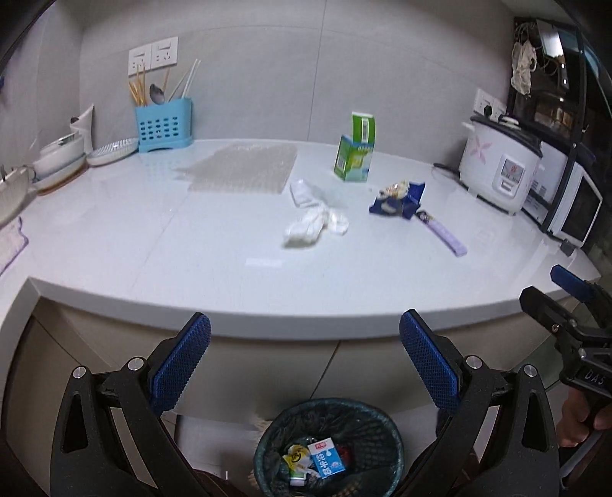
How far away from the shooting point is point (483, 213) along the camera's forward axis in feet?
1.35

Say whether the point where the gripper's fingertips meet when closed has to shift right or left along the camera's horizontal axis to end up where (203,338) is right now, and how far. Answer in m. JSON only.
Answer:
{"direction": "left", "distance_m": 0.047}

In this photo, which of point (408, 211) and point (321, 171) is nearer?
point (408, 211)

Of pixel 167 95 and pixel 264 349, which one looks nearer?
pixel 264 349

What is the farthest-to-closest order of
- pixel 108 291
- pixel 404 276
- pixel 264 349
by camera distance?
pixel 264 349
pixel 404 276
pixel 108 291

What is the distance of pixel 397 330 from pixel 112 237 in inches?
13.20

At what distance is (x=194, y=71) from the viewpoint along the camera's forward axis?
43.5cm

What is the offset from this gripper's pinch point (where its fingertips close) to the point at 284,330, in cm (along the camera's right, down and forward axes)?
(-1.6, 3.1, 5.7)

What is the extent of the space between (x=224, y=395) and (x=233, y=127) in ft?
2.12

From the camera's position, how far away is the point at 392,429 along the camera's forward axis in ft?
1.13

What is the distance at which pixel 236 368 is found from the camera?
0.917 feet

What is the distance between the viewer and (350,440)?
0.44m

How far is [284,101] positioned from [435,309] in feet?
1.91

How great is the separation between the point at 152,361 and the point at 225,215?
227 mm

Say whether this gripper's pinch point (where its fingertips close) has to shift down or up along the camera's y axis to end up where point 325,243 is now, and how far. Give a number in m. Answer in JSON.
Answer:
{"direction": "up", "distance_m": 0.043}

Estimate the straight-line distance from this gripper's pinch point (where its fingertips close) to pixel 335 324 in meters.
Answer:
0.07

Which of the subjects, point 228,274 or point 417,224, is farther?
point 417,224

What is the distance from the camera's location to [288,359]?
26.7cm

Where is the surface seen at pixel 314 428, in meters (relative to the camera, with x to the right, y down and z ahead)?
(0.028, 0.439, 0.463)

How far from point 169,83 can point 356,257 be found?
0.66 meters

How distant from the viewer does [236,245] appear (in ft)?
0.76

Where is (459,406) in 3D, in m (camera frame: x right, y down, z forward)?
(0.044, 0.044, 0.045)

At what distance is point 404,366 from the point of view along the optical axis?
1.039 ft

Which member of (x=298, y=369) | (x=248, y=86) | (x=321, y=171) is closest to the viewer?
(x=298, y=369)

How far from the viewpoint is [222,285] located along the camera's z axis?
0.19m

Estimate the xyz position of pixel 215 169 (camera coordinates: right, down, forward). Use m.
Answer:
(-0.159, -0.148, 0.384)

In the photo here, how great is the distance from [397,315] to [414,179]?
40.3 cm
